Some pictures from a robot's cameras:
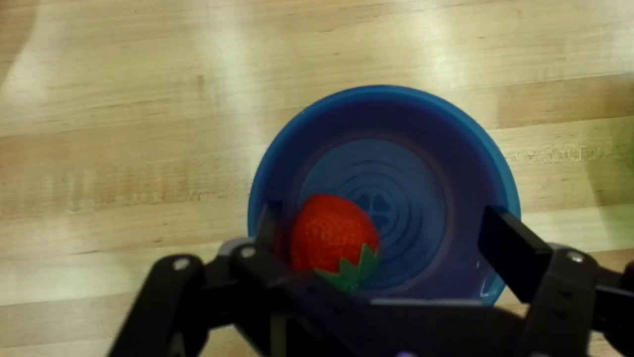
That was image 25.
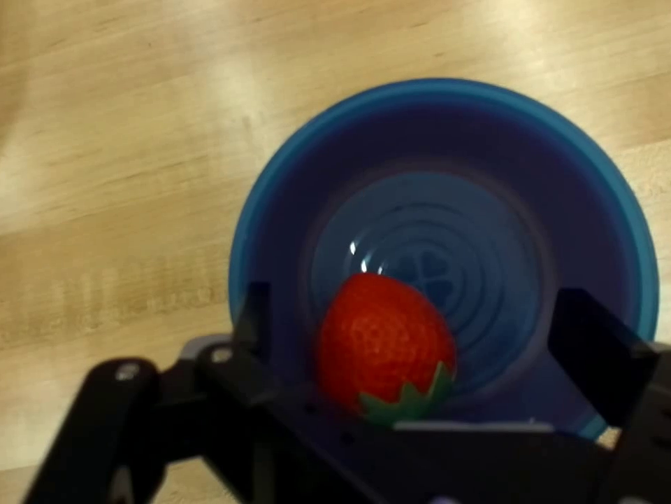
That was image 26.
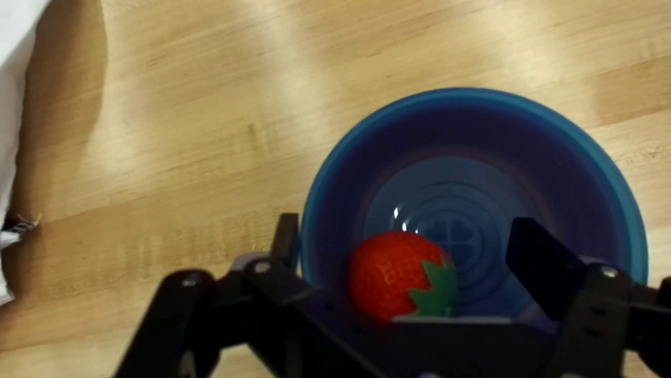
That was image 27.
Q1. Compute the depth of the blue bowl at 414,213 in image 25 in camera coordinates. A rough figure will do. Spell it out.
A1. One hundred seventy-one millimetres

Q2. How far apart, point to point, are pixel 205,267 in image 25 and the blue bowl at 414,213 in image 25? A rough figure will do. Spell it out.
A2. Ninety-nine millimetres

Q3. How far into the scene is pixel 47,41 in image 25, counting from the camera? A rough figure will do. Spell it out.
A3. Two hundred thirty-one millimetres

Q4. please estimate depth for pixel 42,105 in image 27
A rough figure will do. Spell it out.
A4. Two hundred seventy-two millimetres

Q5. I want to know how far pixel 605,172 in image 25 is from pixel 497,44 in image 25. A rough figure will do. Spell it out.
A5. One hundred one millimetres

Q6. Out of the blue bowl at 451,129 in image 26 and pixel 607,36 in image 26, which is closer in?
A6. The blue bowl at 451,129 in image 26

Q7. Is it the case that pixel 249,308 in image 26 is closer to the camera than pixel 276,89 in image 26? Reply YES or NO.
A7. YES

